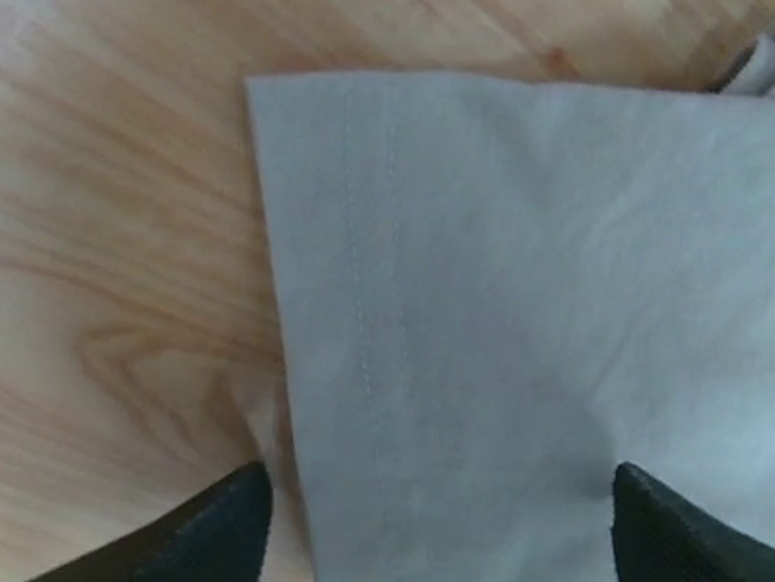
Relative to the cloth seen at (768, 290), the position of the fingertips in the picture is lower.
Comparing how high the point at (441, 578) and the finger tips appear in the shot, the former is lower.
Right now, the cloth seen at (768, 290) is 2.8 inches from the gripper tips.
